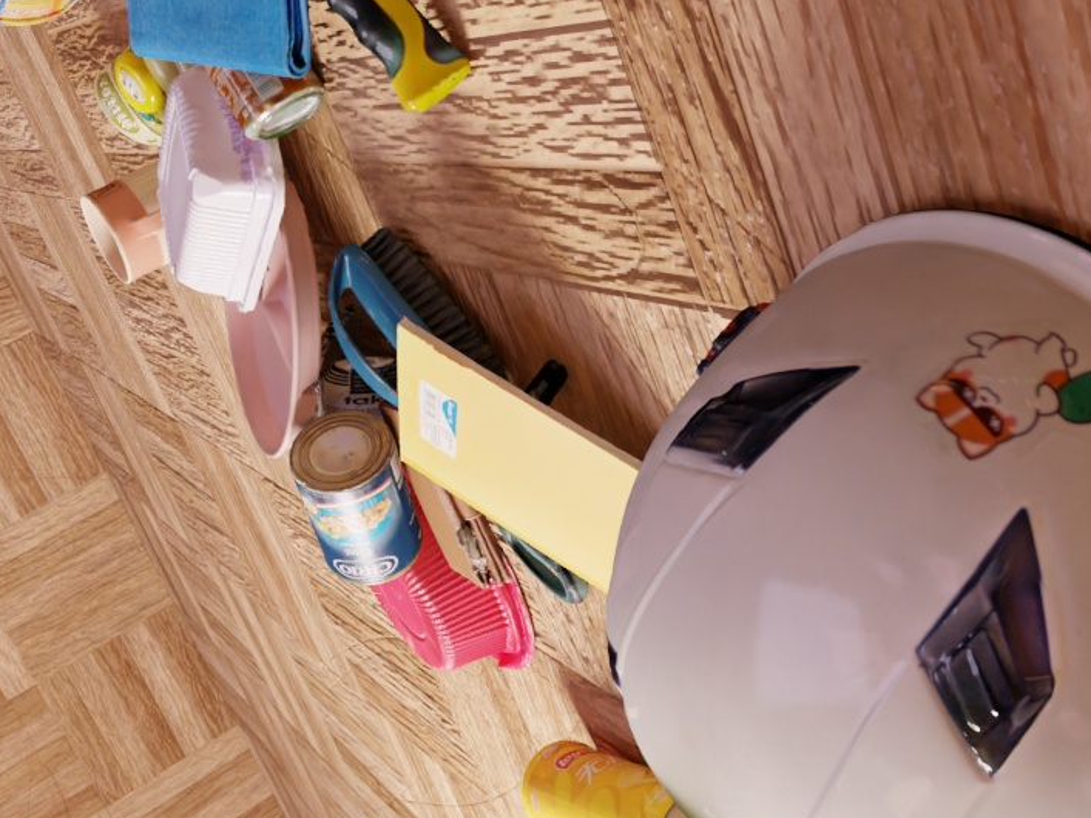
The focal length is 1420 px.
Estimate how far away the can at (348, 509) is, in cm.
99.8
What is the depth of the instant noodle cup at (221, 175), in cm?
98.5
